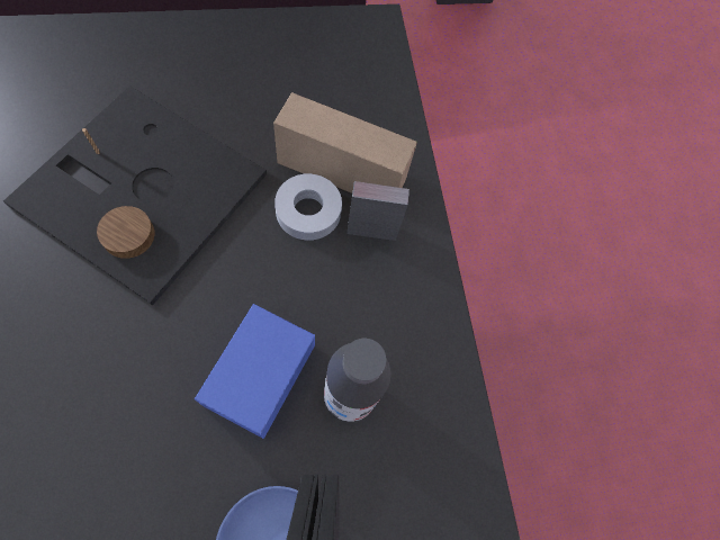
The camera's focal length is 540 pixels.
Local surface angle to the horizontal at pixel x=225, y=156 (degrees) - 0 degrees
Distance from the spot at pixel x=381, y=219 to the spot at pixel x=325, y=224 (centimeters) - 6.2 cm
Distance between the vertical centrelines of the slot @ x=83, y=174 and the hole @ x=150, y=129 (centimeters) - 8.7 cm
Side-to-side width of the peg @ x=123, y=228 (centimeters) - 5.2 cm
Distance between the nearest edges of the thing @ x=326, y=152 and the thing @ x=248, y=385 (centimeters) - 17.3 cm
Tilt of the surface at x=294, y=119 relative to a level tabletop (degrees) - 0 degrees
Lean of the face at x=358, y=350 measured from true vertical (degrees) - 90 degrees
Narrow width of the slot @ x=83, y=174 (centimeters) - 1.8 cm
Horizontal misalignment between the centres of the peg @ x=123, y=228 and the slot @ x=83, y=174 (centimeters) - 9.1 cm
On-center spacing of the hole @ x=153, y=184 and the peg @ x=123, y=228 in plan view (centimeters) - 6.3 cm
